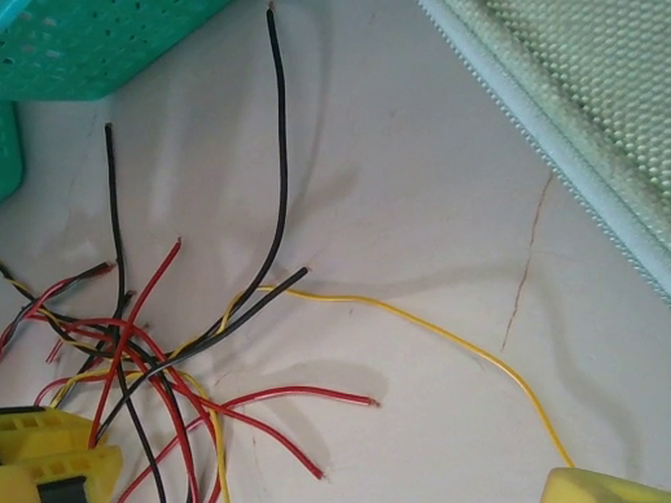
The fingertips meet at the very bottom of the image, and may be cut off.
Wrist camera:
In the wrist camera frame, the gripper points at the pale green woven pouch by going up.
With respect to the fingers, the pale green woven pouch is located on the right.
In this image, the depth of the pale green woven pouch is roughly 8.4 centimetres.
